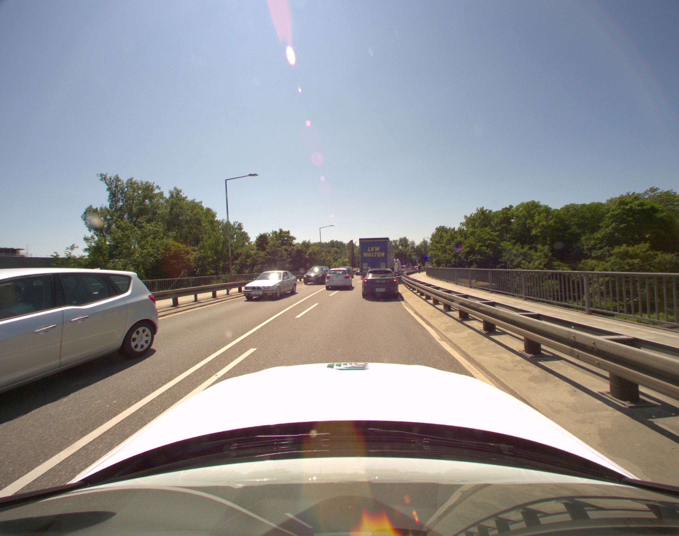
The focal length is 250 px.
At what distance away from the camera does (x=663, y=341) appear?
88.9 feet

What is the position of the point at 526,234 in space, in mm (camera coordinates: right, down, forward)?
(45282, -7840, 63122)

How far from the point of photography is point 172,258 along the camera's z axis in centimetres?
4785

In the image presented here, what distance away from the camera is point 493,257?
193 feet

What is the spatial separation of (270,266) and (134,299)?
37.4 m

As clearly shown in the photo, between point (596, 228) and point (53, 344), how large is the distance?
290 feet

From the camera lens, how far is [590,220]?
6091 centimetres

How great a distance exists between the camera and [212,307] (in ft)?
32.6

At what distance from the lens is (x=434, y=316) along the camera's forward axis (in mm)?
7115

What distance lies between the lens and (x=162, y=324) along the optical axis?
202 inches

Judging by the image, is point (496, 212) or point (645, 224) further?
point (496, 212)

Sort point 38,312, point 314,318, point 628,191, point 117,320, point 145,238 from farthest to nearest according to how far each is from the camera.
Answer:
point 628,191, point 145,238, point 314,318, point 117,320, point 38,312

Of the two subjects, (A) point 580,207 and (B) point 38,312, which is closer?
(B) point 38,312

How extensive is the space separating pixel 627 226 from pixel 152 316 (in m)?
76.0

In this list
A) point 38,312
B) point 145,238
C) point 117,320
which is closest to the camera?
point 38,312

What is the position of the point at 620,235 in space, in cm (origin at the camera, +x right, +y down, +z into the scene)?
(5617, -632, 5171)

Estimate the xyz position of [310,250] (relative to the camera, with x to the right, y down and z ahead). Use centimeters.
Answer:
(-586, -273, 4387)

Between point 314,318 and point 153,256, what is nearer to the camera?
point 314,318

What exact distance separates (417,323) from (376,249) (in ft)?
52.0

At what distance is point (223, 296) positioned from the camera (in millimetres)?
12922

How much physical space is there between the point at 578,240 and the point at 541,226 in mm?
13127

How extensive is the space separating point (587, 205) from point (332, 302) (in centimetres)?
7874

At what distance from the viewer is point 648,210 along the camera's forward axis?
166 ft
